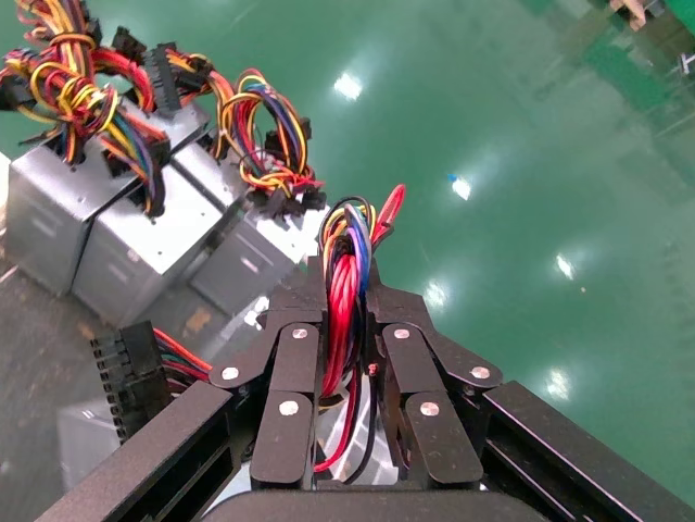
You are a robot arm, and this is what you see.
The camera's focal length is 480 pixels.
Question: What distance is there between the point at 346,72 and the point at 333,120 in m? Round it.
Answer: 0.3 m

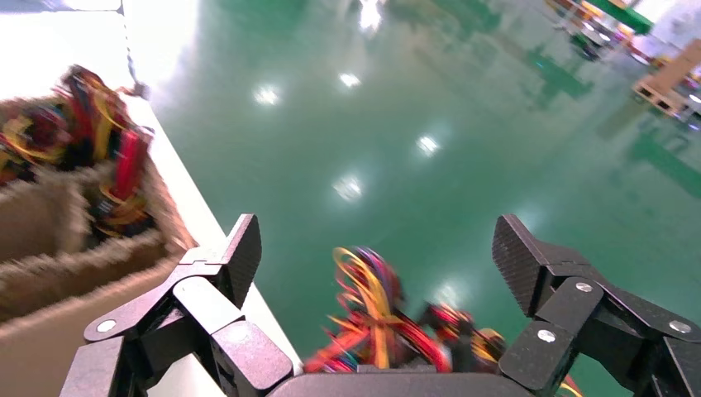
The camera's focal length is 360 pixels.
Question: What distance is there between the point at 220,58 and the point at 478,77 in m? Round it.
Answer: 2.3 m

